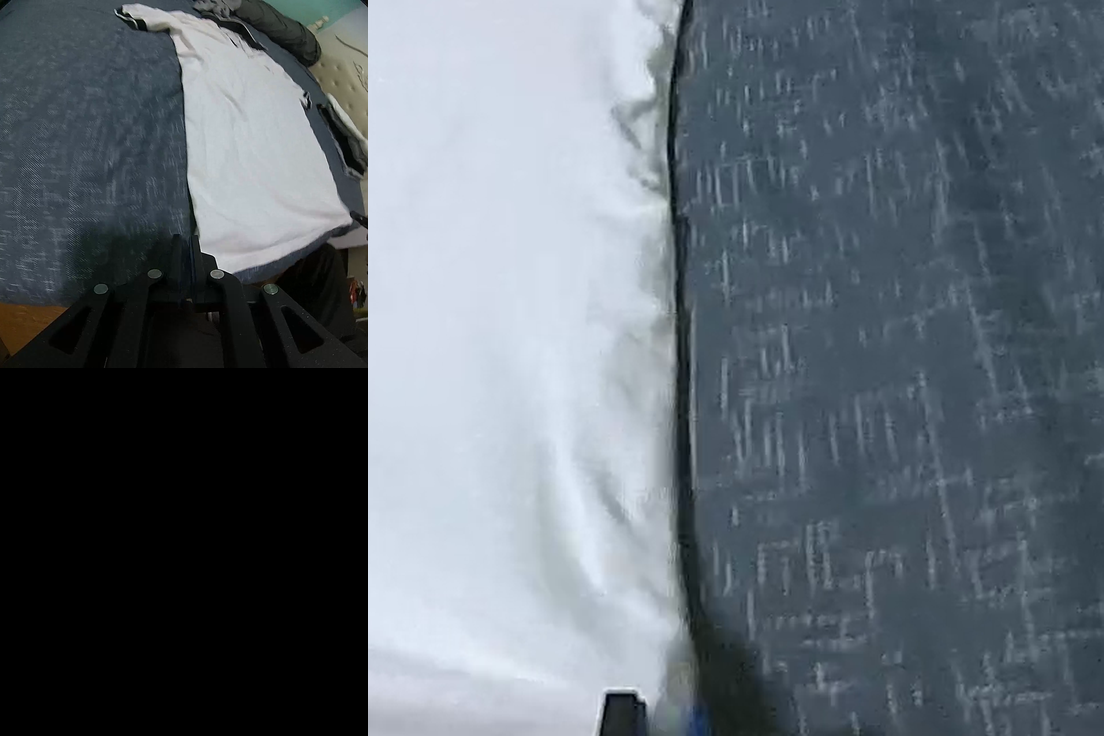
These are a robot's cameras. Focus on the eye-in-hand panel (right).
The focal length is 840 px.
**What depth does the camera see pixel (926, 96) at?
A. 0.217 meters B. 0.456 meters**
A

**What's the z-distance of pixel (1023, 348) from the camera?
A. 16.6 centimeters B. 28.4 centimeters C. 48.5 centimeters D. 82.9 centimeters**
A

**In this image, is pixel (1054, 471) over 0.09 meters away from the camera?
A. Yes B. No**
A

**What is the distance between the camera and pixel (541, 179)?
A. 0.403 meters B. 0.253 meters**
B

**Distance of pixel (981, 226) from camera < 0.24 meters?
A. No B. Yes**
B

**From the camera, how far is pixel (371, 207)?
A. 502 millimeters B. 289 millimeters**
B

